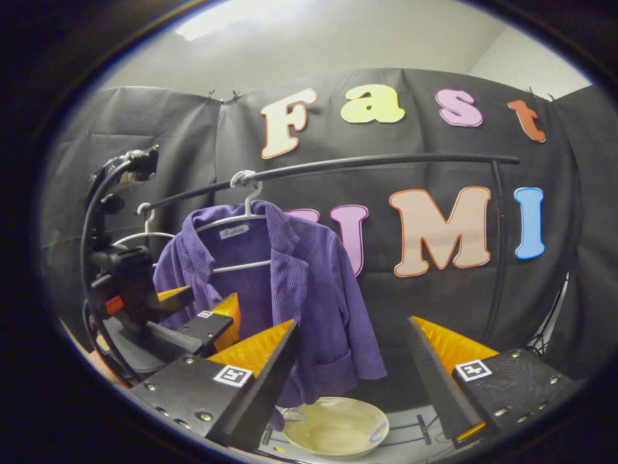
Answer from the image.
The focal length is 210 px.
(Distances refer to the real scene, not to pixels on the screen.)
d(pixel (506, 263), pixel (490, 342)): 14.8 in
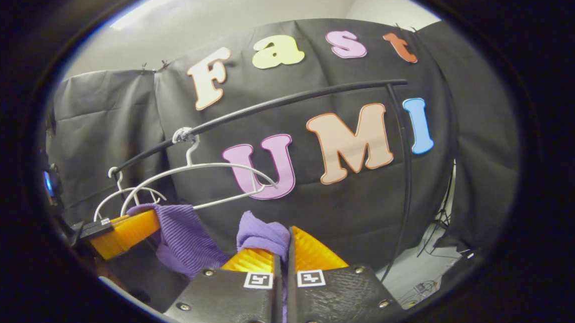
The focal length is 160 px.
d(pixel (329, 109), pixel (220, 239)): 33.7 in
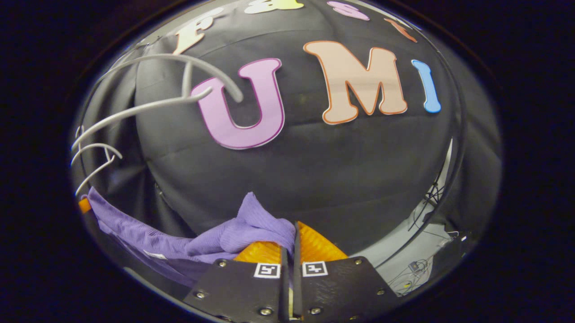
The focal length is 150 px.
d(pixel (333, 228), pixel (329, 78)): 25.0 in
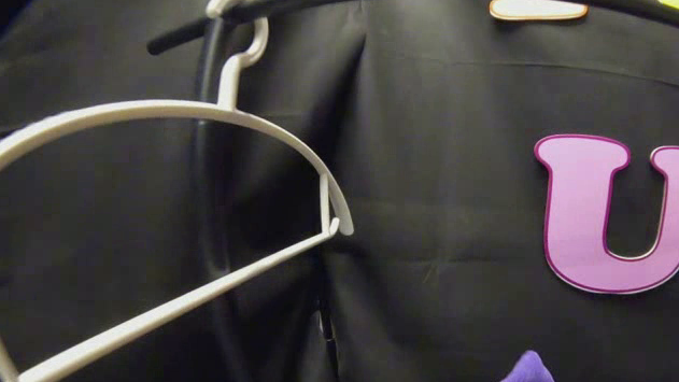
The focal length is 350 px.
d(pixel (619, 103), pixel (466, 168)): 11.1 in
